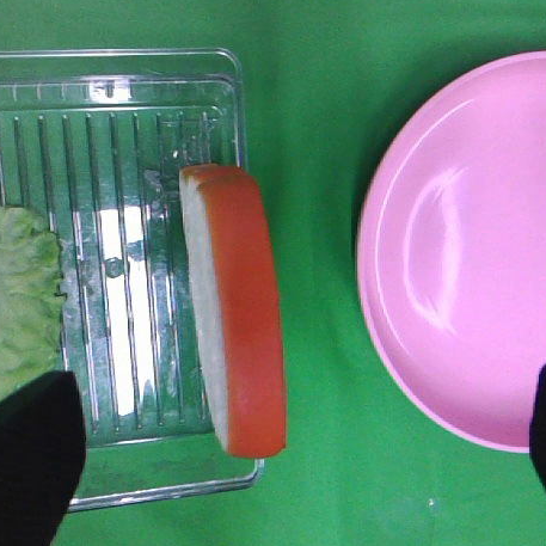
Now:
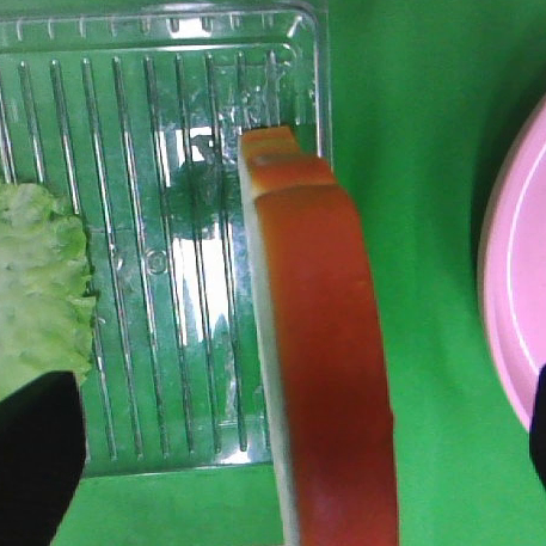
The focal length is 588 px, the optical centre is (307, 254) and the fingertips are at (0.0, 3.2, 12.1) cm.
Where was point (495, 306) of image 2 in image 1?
[366, 280]
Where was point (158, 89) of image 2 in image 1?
[119, 137]
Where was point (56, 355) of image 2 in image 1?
[30, 343]
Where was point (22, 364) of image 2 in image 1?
[3, 348]
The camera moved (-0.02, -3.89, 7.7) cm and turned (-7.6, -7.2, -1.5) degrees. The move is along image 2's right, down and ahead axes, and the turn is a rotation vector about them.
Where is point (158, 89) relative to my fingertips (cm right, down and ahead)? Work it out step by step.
Same point in image 1: (119, 137)
Lens distortion: small
Corrected for the turn = (119, 137) rotated by (7.6, 7.2, 1.5) degrees = (197, 54)
Parallax in x = 197 - 158 = 39 px
Pixels from centre = 197 - 307 = -110 px
Depth = (focal length * move right - pixels from centre * move ahead) / parallax = (588 * (-0.02) - (-110) * 7.7) / 39 = (-11.76 - (-847)) / 39 = 835.24 / 39 = 21.4 cm
Right of the camera = (x - centre x) * depth / focal length = (158 - 307) * 21.4 / 588 = -5.4 cm
Down from the camera = (y - centre y) * depth / focal length = (89 - 254) * 21.4 / 588 = -6.0 cm
Offset = (right, down, depth) - fingertips = (-5.4, -6.0, 21.4) - (0.0, 3.2, 12.1) = (-5.4, -9.2, 9.3) cm
Between the fingers? no
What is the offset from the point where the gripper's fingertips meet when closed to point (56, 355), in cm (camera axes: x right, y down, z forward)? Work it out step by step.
Same point in image 1: (30, 343)
Lens distortion: small
Corrected for the turn = (30, 343) rotated by (7.6, 7.2, 1.5) degrees = (117, 256)
Parallax in y = 256 - 355 = -99 px
Pixels from centre = 256 - 254 = 2 px
Depth = (focal length * move down - pixels from centre * move ahead) / parallax = (588 * (-3.89) - 2 * 7.7) / (-99) = (-2287.32 - 15.4) / (-99) = -2302.72 / (-99) = 23.3 cm
Right of the camera = (x - centre x) * depth / focal length = (56 - 307) * 23.3 / 588 = -9.9 cm
Down from the camera = (y - centre y) * depth / focal length = (355 - 254) * 23.3 / 588 = 4.0 cm
Offset = (right, down, depth) - fingertips = (-9.9, 4.0, 23.3) - (0.0, 3.2, 12.1) = (-9.9, 0.8, 11.2) cm
Between the fingers? no
